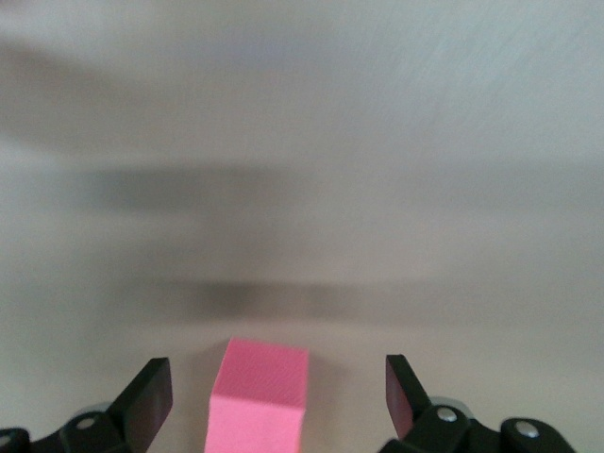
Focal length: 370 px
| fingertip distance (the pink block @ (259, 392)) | 3 in |
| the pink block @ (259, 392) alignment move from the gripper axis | left 1 in, down 2 in |
